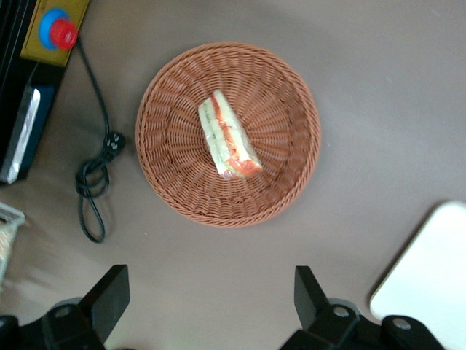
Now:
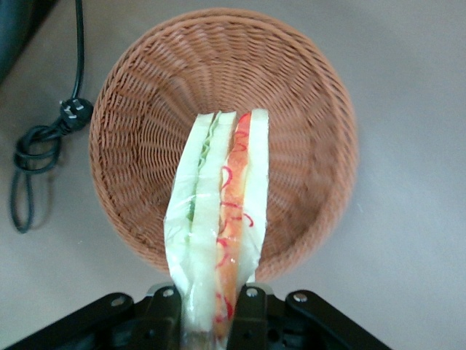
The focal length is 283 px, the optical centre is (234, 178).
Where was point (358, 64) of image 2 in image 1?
[300, 52]
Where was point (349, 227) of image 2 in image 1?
[325, 158]
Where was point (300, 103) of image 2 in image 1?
[272, 89]
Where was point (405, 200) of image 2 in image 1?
[353, 130]
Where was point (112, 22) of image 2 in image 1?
[116, 69]
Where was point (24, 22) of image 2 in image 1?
[51, 90]
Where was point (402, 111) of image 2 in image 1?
[336, 75]
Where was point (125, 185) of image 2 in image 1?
[171, 181]
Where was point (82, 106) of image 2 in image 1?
[118, 137]
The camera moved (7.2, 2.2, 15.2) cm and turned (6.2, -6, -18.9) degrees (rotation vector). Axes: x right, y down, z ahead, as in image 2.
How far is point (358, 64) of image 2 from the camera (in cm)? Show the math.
Match in image 1: (300, 52)
Lens distortion: small
Corrected for the turn = (300, 52) rotated by (-6.2, 6, 18.9) degrees = (361, 115)
Disparity in y = 115 − 64 = 51 px
Pixels from centre = 115 − 178 = -63 px
Depth = (focal length × move down − pixels from centre × move ahead) ÷ disparity = (283 × 2.2 − (-63) × 15.2) ÷ 51 = (622.6 − (-957.6)) ÷ 51 = 1580.2 ÷ 51 = 31.0 cm
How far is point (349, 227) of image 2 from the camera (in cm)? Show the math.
Match in image 1: (325, 158)
Lens distortion: small
Corrected for the turn = (325, 158) rotated by (-6.2, 6, 18.9) degrees = (355, 225)
Disparity in x = 355 − 349 = 6 px, too small to triangulate
Depth ≈ 32.8 cm
